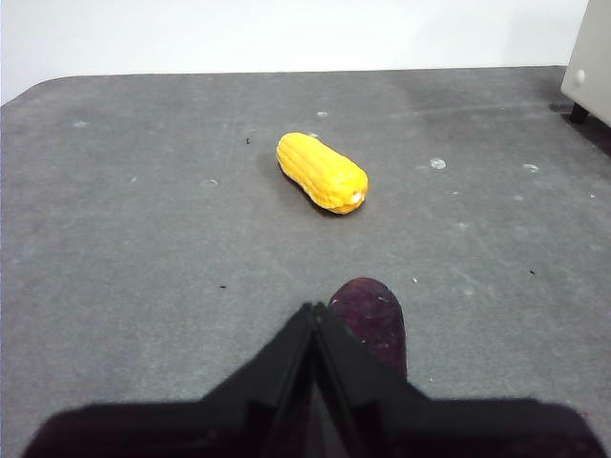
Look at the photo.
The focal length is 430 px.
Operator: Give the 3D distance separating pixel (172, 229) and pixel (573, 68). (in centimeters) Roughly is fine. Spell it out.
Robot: Fifty centimetres.
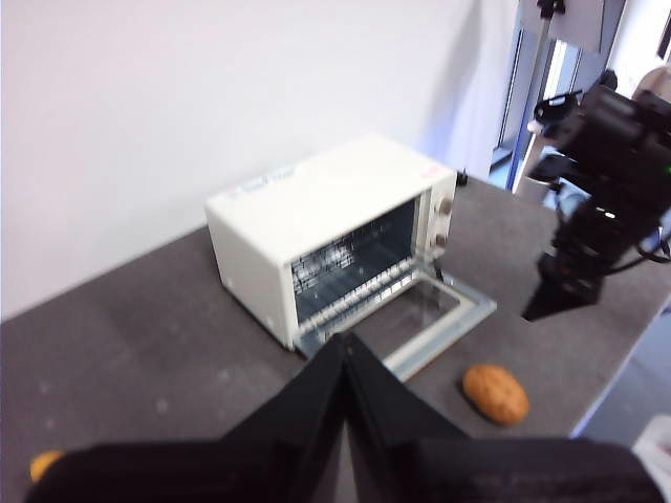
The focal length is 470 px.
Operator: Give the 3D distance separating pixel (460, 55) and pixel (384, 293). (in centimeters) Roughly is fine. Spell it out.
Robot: Ninety-two centimetres.
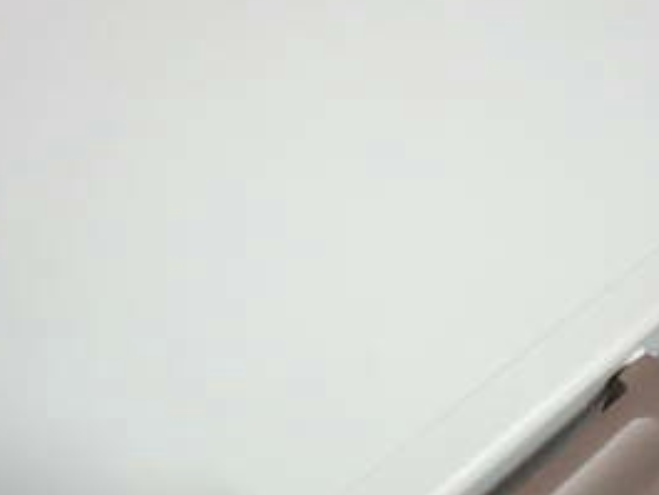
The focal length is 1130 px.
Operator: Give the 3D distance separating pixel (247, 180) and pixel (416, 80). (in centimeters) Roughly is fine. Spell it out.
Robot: Six centimetres.
